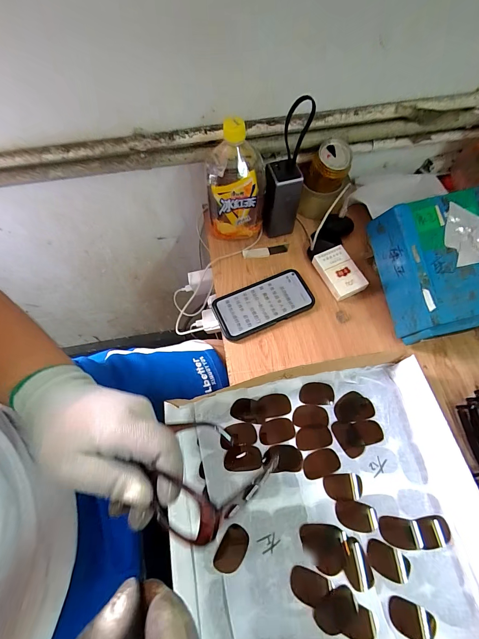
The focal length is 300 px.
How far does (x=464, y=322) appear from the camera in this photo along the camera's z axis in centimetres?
41.0

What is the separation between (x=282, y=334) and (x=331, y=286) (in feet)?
0.407

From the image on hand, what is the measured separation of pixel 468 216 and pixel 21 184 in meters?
0.701

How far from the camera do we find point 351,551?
14.29 inches

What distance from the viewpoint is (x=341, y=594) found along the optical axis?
1.129ft

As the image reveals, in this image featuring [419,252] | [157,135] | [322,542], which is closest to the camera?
[322,542]

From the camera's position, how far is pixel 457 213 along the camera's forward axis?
42.6 cm

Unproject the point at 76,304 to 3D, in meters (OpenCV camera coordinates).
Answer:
(-0.505, -0.046, 0.923)

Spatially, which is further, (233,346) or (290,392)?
(233,346)

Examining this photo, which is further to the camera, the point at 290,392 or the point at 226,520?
the point at 290,392

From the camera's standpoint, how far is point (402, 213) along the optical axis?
416mm

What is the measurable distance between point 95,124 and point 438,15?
1.712 ft

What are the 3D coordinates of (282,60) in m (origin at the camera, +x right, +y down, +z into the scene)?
(0.055, -0.330, 0.379)

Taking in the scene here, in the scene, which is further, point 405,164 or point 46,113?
point 405,164

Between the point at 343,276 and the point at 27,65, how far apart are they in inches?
20.28

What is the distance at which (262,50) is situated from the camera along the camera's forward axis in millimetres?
332

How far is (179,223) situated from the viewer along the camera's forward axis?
2.195 ft

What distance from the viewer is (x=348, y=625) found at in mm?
332

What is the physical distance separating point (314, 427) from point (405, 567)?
0.181m

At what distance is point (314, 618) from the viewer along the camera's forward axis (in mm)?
334

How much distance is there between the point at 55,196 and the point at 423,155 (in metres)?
0.728

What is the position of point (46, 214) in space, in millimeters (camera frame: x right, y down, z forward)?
(-371, -202, 574)

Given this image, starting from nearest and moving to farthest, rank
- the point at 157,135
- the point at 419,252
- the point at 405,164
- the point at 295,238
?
the point at 419,252 → the point at 157,135 → the point at 295,238 → the point at 405,164
